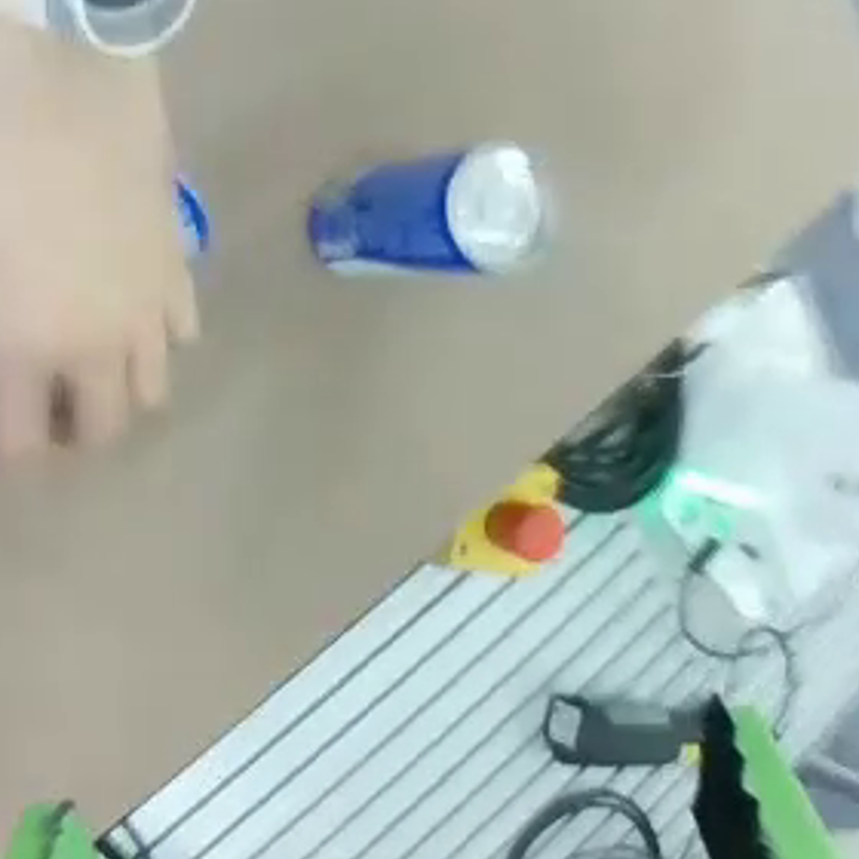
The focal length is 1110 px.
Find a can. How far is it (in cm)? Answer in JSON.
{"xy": [452, 210], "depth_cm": 42.1}
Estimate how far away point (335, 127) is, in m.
0.53
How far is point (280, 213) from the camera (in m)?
0.53
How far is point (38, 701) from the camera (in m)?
0.52
